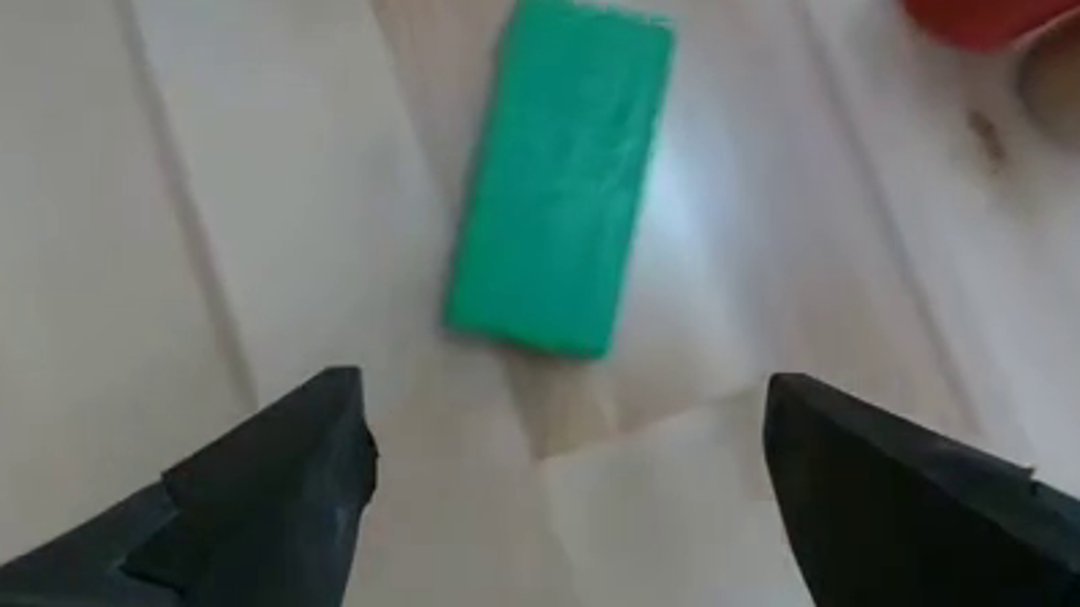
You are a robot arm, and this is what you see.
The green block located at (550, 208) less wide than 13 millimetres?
Nope.

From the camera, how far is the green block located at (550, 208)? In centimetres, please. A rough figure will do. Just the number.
15

